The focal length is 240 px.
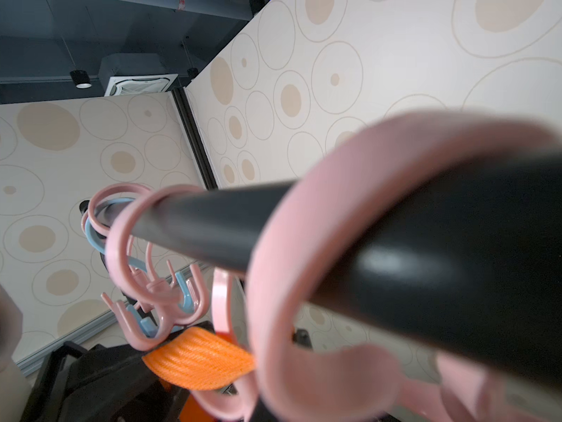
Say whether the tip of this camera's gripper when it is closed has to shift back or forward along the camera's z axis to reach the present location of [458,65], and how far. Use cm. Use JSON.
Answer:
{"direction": "forward", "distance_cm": 18.5}

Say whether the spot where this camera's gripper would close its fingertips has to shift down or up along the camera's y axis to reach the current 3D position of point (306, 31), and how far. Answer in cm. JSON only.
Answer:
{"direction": "up", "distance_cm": 34.0}

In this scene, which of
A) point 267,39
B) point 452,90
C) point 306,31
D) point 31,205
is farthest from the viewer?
point 31,205

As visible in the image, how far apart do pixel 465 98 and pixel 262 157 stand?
431 millimetres

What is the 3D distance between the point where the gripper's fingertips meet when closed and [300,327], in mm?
781

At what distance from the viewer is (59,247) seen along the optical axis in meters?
0.600

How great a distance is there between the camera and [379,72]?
34.7 centimetres

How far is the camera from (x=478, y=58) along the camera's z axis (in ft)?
0.873

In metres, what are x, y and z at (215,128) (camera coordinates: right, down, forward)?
(-0.193, -0.231, 0.714)

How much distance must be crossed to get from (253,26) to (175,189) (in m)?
0.523

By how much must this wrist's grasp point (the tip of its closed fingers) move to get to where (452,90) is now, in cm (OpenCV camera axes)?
(21.7, -19.5, 19.8)

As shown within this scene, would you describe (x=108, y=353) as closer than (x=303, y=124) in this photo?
Yes

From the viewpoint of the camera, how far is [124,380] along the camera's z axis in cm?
13.6

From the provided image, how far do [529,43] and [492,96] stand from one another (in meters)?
0.052

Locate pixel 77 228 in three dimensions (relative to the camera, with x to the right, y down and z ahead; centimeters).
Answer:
(-51.3, 4.1, 62.1)

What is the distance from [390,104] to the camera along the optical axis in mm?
352

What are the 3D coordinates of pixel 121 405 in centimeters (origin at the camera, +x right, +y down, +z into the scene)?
(-8.6, 9.8, 13.2)

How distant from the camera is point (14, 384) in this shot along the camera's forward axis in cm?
14.0

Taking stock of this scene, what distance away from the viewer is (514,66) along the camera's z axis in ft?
0.814

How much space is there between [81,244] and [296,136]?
602 millimetres

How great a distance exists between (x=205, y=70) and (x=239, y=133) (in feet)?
0.605

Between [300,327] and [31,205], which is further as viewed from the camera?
[300,327]

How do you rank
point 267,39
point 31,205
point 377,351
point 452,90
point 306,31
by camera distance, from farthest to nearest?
point 31,205 > point 267,39 > point 306,31 > point 452,90 > point 377,351

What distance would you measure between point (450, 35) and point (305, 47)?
227mm

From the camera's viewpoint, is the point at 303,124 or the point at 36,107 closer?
the point at 303,124

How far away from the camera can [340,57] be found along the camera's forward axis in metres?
0.380

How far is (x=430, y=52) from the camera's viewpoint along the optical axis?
295 millimetres
